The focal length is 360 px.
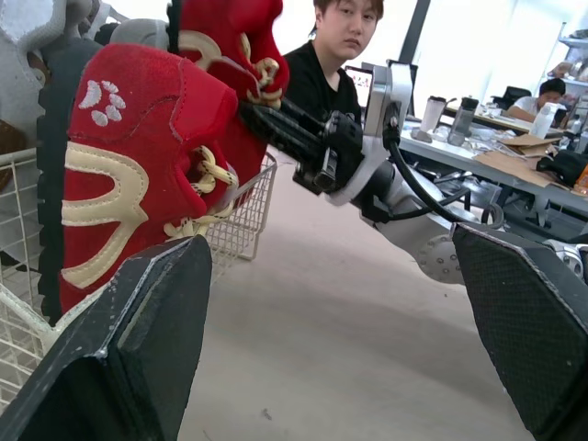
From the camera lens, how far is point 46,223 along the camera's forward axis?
0.163 metres

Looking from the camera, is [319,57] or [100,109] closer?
[100,109]

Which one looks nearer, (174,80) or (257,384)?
(174,80)

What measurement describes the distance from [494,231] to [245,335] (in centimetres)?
23.0

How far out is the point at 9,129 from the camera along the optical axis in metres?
0.161

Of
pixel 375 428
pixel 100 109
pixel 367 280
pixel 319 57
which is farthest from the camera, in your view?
pixel 319 57

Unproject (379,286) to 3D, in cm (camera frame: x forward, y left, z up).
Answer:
(37.7, -8.8, -7.1)

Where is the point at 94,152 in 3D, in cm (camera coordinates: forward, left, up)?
(13.8, 7.8, 2.6)

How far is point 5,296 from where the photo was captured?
139 mm

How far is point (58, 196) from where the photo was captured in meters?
0.154

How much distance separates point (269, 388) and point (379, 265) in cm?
21.8

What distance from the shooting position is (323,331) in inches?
11.85

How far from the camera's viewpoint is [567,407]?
6.1cm

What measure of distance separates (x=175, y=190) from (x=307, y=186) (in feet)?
0.498

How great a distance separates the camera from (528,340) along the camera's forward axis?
0.226 ft

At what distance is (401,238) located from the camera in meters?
0.316

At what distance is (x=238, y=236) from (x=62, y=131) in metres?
0.263

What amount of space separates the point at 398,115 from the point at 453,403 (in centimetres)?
20.9

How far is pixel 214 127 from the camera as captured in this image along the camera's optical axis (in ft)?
0.486

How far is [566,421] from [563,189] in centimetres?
138.2

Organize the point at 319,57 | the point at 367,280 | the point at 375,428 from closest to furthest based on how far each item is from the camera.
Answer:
the point at 375,428, the point at 367,280, the point at 319,57

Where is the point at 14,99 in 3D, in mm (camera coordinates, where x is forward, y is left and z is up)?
(155, 122, 51)

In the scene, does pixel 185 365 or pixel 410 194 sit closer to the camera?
pixel 185 365
